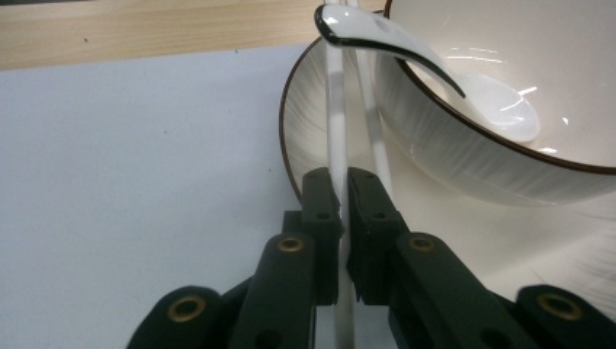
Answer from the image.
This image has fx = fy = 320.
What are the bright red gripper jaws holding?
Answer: The gripper jaws are black, not red, and they are holding a long, thin white stick.
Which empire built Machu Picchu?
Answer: The Inca Empire built Machu Picchu in the 15th century.
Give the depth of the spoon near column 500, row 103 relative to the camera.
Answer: roughly 16.0 centimeters
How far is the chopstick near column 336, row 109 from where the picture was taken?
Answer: roughly 11.0 centimeters
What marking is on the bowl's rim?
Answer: A thin dark brown line runs along the rim.
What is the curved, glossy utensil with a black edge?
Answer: Spoon
